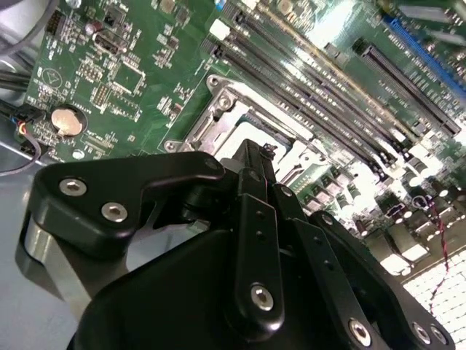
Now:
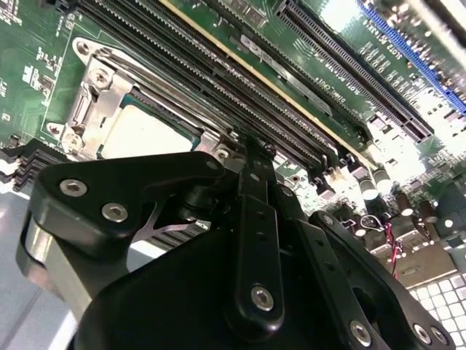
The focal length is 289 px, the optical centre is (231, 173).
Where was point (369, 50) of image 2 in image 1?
[415, 77]
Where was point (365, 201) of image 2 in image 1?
[410, 188]
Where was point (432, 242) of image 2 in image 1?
[463, 216]
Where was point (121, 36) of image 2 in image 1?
[247, 72]
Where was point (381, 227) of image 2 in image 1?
[426, 206]
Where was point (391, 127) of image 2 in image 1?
[429, 129]
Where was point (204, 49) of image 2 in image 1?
[305, 80]
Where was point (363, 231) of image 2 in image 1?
[410, 213]
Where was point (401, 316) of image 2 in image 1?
on the gripper
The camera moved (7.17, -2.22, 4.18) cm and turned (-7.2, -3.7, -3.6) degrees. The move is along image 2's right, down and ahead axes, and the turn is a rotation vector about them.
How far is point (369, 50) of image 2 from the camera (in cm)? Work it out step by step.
In image 1: (415, 77)
Lens distortion: small
Corrected for the turn = (415, 77) rotated by (7.2, 3.7, 3.6) degrees = (460, 43)
Parallax in x = 460 - 369 = 91 px
Pixels from centre = 460 - 231 = 229 px
Depth = (focal length × move right - pixels from centre × move ahead) / parallax = (289 × 7.17 - 229 × 4.18) / 91 = (2072.13 - 957.22) / 91 = 1114.91 / 91 = 12.3 cm
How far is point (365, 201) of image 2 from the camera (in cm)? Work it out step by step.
In image 1: (410, 188)
Lens distortion: small
Corrected for the turn = (410, 188) rotated by (7.2, 3.7, 3.6) degrees = (436, 164)
Parallax in x = 436 - 365 = 71 px
Pixels from centre = 436 - 231 = 205 px
Depth = (focal length × move right - pixels from centre × move ahead) / parallax = (289 × 7.17 - 205 × 4.18) / 71 = (2072.13 - 856.9) / 71 = 1215.23 / 71 = 17.1 cm
